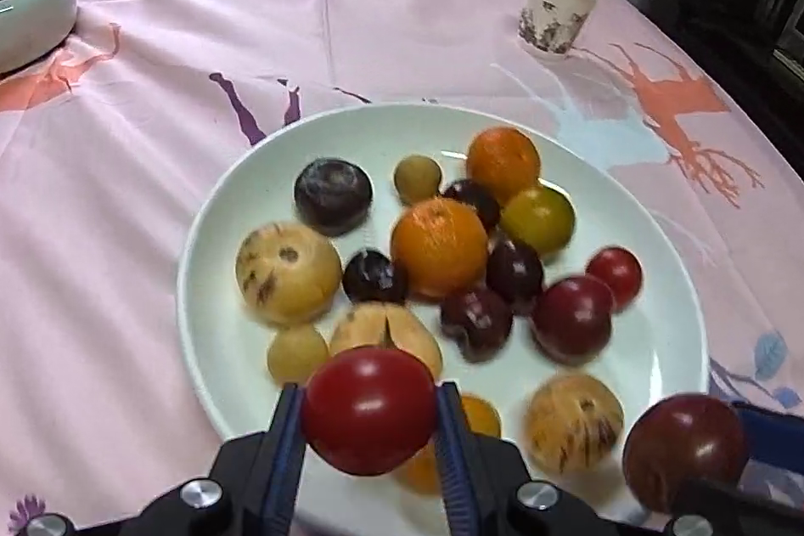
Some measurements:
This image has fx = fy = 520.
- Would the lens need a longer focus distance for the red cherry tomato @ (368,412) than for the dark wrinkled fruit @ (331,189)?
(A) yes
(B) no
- (B)
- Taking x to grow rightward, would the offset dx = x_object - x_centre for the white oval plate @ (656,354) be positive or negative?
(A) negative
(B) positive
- (B)
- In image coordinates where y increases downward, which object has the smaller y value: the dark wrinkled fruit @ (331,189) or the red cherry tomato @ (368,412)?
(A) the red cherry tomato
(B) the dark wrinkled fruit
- (B)
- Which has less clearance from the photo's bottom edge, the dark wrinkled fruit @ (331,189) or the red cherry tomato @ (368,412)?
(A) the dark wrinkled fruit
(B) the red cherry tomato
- (B)
